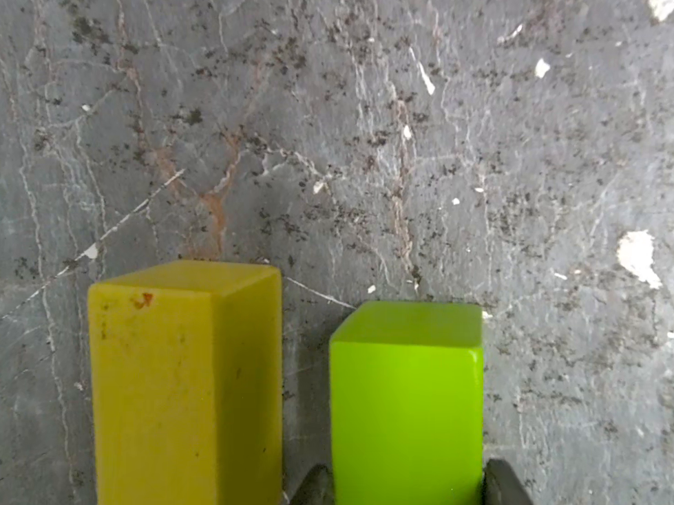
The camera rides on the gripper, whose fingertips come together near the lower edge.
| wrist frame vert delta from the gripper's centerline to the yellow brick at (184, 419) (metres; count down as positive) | -0.016 |
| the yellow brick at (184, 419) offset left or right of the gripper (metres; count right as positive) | -0.044 |
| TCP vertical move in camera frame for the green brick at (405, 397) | up |
